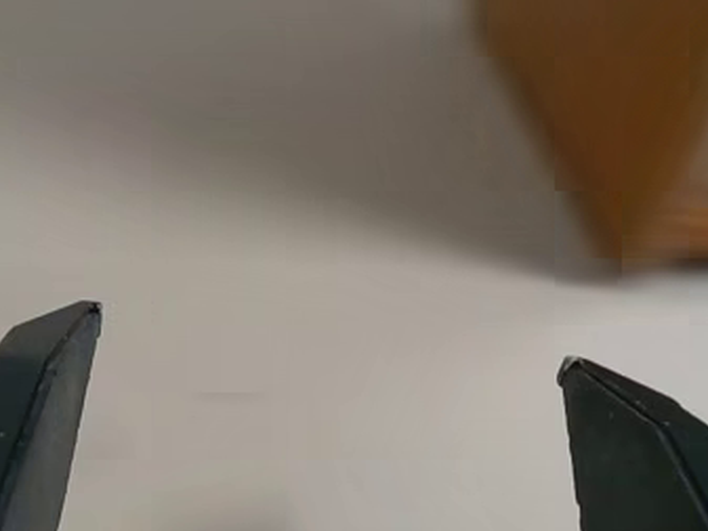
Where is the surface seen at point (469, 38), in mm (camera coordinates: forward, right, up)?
(279, 37, 75)

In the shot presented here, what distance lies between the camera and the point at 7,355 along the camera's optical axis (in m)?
0.080

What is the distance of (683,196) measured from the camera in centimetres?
19.0

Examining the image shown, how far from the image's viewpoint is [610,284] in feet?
0.663

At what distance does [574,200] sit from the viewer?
0.225m

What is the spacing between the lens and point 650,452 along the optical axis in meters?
0.087

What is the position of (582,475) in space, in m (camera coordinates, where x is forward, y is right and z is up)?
(0.103, 0.028, -0.026)

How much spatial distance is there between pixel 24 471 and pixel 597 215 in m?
0.174

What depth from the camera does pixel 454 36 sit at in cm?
27.9

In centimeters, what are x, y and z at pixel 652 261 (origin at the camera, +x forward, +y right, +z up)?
(20.4, 7.1, 0.1)

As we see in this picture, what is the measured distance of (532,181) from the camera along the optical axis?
0.228 metres

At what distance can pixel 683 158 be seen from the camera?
0.600 feet

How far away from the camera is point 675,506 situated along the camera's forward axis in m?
0.081
